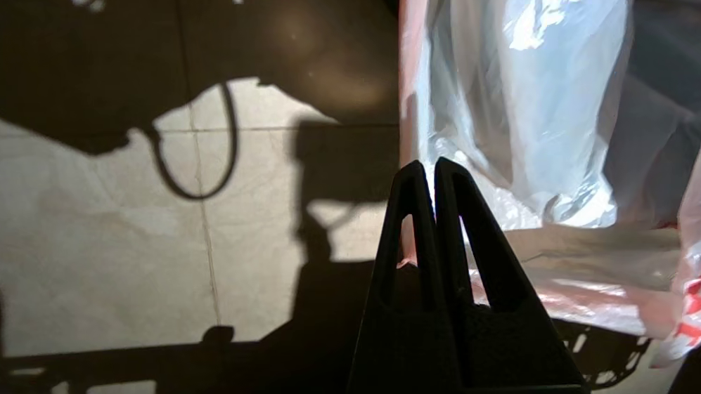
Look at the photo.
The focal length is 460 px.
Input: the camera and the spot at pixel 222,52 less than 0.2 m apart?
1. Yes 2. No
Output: 2
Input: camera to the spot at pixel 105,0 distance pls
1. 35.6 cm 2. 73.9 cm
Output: 1
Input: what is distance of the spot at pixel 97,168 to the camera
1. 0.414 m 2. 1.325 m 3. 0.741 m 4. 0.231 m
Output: 1
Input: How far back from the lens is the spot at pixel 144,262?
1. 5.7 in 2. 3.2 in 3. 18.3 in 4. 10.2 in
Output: 3
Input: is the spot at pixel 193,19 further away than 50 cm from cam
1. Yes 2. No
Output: 2
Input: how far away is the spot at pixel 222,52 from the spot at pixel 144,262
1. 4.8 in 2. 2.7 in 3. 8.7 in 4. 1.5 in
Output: 3
